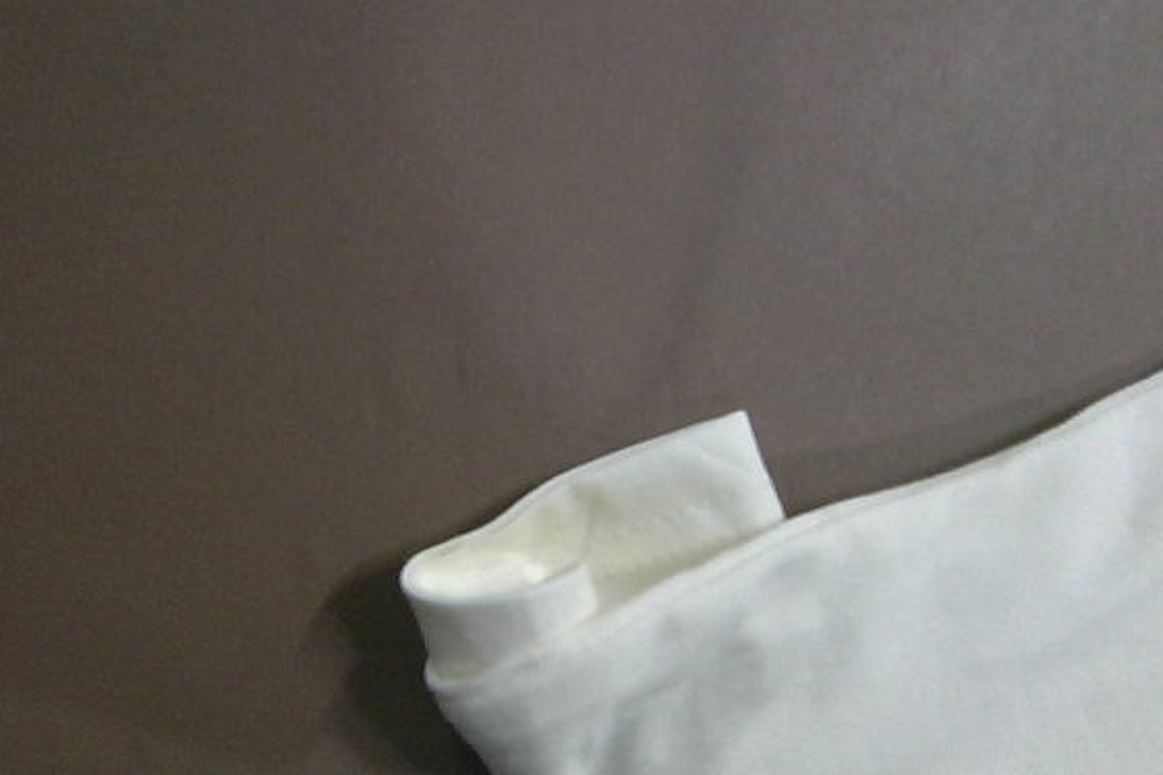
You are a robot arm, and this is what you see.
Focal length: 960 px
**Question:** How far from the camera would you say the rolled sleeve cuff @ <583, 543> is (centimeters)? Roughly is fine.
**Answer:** 16 centimeters.

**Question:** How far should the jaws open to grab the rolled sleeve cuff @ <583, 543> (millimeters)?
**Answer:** Roughly 22 millimeters.

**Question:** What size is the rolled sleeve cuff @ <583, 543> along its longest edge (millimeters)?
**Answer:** Approximately 62 millimeters.

